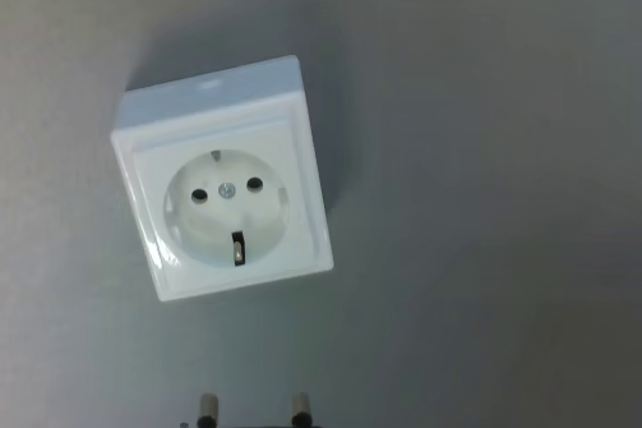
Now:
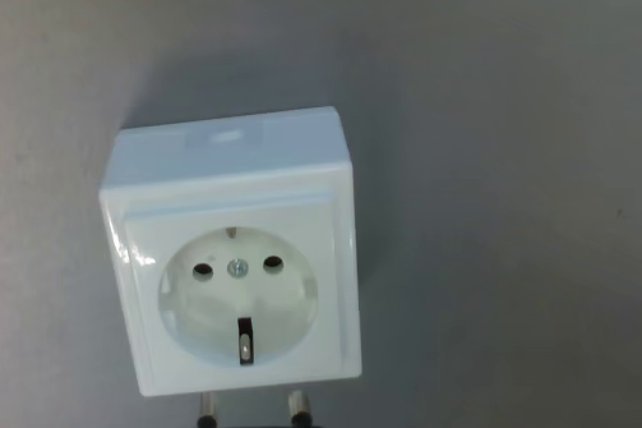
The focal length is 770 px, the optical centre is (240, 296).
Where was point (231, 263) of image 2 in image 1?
[221, 187]
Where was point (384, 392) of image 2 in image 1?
[366, 298]
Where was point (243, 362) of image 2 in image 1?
[237, 263]
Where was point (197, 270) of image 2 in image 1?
[194, 195]
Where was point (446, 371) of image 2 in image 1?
[415, 273]
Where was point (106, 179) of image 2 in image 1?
[115, 126]
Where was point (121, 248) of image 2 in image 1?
[132, 178]
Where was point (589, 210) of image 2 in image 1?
[515, 121]
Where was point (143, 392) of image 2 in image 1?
[161, 298]
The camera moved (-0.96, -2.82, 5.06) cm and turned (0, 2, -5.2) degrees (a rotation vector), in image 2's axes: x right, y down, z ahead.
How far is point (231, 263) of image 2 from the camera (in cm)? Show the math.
Same point in image 1: (221, 187)
Lens distortion: small
Corrected for the turn = (221, 187) rotated by (0, -2, 5.2) degrees = (204, 184)
Shift in y = 184 - 263 = -79 px
Pixels from centre = 184 - 296 = -112 px
Depth = (focal length * move down - pixels from centre * move ahead) / shift = (770 * (-2.82) - (-112) * 5.06) / (-79) = (-2171.4 - (-566.72)) / (-79) = -1604.68 / (-79) = 20.3 cm
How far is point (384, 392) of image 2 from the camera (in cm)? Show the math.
Same point in image 1: (366, 298)
Lens distortion: small
Corrected for the turn = (366, 298) rotated by (0, -2, 5.2) degrees = (338, 308)
Shift in y = 308 - 392 = -84 px
Pixels from centre = 308 - 296 = 12 px
Depth = (focal length * move down - pixels from centre * move ahead) / shift = (770 * (-2.82) - 12 * 5.06) / (-84) = (-2171.4 - 60.72) / (-84) = -2232.12 / (-84) = 26.6 cm
